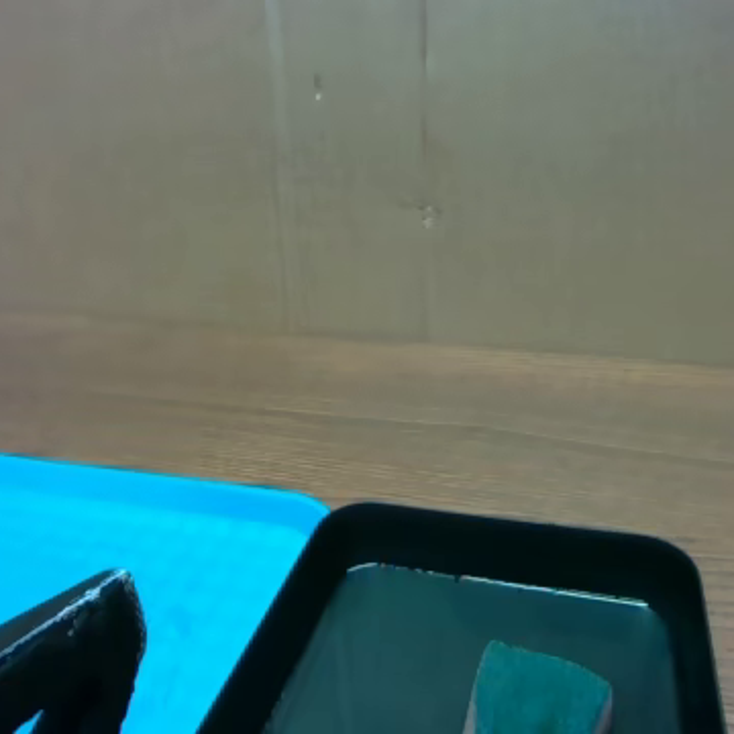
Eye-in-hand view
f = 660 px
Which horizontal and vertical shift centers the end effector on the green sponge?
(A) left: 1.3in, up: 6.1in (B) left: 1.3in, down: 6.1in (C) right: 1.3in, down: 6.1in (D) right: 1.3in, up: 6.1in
(C) right: 1.3in, down: 6.1in
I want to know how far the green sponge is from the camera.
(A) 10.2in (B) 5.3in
(A) 10.2in
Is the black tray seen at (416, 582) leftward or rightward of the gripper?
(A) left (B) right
(A) left
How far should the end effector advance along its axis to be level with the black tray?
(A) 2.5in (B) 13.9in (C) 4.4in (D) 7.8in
(D) 7.8in
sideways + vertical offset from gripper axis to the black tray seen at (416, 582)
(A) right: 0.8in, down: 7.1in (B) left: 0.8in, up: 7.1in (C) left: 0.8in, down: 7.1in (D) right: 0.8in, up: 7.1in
(C) left: 0.8in, down: 7.1in
